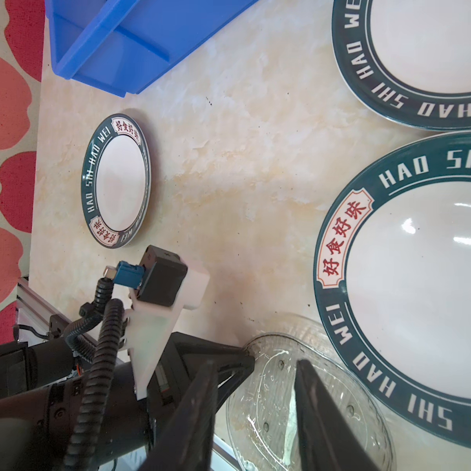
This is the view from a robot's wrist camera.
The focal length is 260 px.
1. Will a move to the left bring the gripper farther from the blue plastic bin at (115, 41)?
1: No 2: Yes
1
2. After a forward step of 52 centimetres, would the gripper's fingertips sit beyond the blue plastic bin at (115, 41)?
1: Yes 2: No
1
